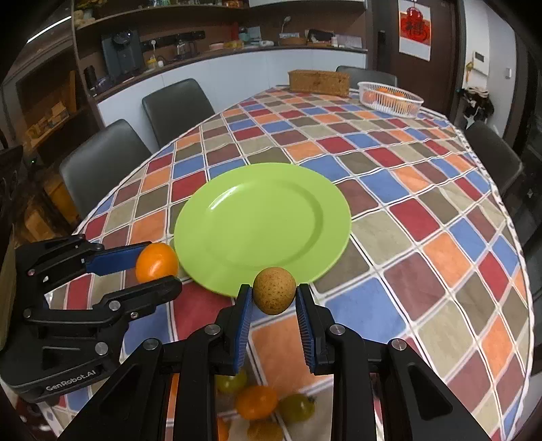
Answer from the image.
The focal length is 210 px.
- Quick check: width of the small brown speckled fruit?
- Something like 2.7 cm.
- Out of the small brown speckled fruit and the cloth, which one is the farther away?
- I'd go with the cloth.
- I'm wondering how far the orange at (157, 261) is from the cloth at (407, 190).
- Roughly 35.1 cm.
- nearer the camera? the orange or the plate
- The closer one is the orange.
